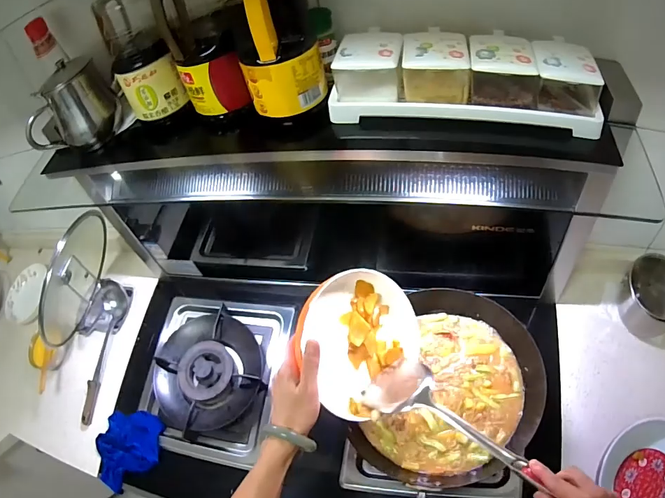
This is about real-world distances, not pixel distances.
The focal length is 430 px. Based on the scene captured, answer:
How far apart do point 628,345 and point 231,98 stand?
80.2cm

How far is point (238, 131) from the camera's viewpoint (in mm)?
535

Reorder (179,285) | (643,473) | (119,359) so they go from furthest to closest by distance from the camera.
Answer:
(179,285), (119,359), (643,473)

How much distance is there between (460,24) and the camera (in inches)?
17.51

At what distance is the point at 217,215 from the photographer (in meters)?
1.035

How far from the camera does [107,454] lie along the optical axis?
2.375ft

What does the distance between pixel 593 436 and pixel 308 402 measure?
51.3 centimetres

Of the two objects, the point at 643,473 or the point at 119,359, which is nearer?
the point at 643,473

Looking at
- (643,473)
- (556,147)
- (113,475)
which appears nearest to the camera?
(556,147)

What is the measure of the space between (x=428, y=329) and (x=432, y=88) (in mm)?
413

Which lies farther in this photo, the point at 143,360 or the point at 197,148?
the point at 143,360

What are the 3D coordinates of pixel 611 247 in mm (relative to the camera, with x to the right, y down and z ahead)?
(574, -12, 756)

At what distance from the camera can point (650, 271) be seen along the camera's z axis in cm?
63.3

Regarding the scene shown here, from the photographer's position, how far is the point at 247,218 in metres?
0.998

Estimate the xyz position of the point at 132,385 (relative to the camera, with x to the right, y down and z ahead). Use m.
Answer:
(-0.439, 0.285, 0.827)

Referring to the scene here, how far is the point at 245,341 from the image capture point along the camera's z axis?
2.685ft

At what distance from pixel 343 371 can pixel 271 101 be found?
34.7 cm

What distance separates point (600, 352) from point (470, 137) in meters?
0.523

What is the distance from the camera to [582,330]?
2.342 feet

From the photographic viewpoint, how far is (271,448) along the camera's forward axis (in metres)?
0.434

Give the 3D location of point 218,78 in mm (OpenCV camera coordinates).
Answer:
(-137, -201, 468)

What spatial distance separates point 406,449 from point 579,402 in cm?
33.3
